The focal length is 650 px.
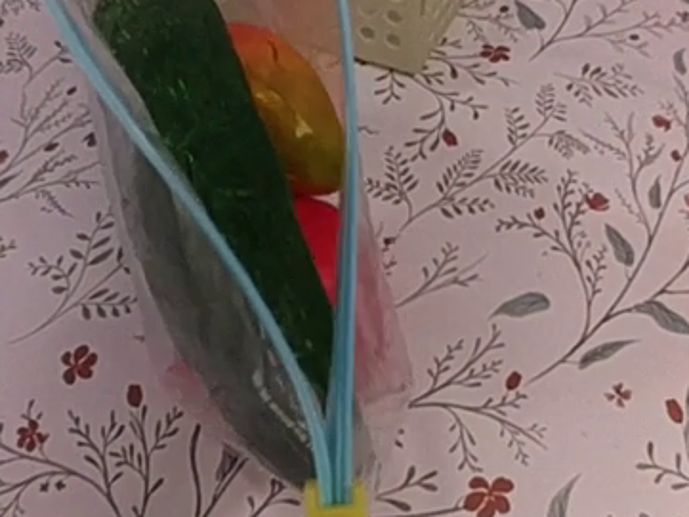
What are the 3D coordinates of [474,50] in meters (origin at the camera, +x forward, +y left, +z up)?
(0.360, -0.076, 0.121)

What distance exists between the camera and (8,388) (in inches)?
9.51

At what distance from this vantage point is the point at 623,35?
377 mm

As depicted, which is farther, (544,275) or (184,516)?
(544,275)

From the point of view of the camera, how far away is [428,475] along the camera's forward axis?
0.742 ft

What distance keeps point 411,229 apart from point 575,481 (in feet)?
0.42

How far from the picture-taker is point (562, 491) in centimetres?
22.2

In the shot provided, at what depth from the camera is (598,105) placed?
1.106 feet

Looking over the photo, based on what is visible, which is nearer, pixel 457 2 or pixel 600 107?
pixel 600 107

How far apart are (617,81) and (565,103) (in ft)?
0.15

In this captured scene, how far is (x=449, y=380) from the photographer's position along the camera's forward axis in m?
0.25

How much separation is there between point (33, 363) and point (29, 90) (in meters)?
0.18

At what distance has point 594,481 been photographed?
8.78 inches

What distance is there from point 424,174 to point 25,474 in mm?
219

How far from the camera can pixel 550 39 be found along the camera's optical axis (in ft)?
1.22

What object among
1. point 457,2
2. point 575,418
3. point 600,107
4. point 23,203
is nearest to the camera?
point 575,418

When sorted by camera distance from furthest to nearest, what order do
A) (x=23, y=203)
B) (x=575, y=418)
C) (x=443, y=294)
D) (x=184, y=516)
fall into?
1. (x=23, y=203)
2. (x=443, y=294)
3. (x=575, y=418)
4. (x=184, y=516)

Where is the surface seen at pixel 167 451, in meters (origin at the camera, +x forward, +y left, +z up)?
(0.230, 0.066, -0.072)

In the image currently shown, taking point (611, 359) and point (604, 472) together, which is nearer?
point (604, 472)

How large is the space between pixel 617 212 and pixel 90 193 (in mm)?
255

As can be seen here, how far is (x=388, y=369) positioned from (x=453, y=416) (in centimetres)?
3.1

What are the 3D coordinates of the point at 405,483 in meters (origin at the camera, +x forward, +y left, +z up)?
(0.225, -0.022, -0.081)

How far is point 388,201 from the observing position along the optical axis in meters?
0.30
